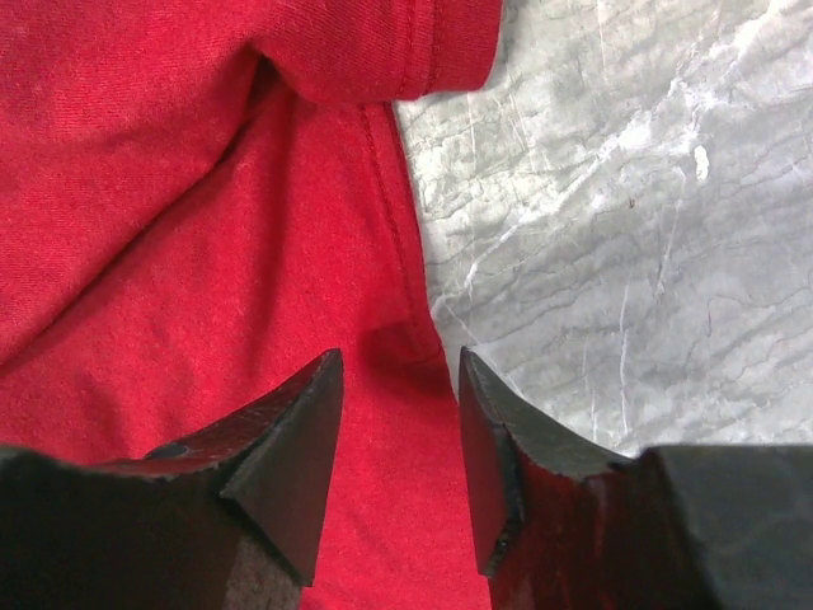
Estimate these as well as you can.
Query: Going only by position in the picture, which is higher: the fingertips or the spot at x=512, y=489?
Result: the fingertips
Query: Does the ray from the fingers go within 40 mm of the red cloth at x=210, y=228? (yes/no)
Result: no
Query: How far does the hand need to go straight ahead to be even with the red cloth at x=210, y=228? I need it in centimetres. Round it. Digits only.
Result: 4
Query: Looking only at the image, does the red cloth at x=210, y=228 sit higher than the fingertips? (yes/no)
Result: yes
